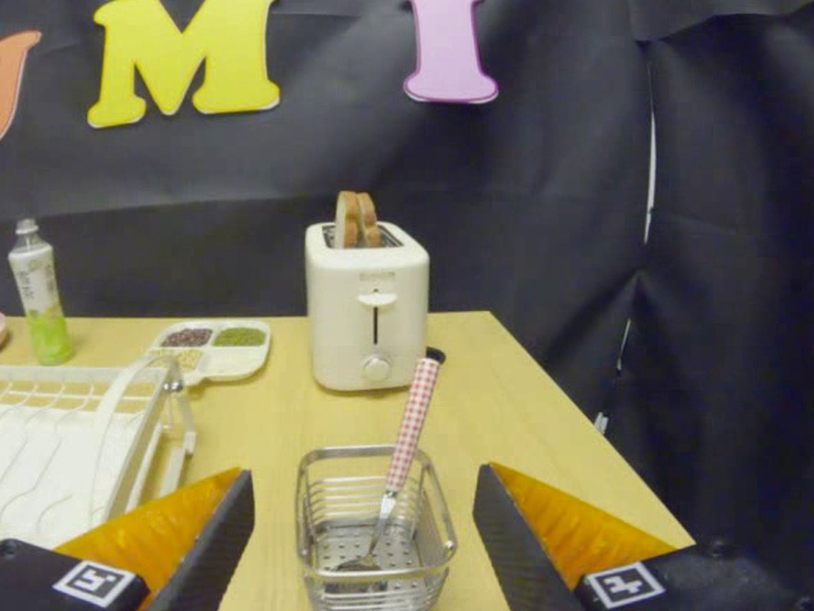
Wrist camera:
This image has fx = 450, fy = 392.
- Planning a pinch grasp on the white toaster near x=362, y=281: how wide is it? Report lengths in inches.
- around 4.7 in
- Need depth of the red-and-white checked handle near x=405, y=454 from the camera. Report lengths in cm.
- around 24.0 cm
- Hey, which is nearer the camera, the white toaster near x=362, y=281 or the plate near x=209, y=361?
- the white toaster
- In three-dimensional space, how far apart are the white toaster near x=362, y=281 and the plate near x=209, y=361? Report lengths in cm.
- around 23.0 cm
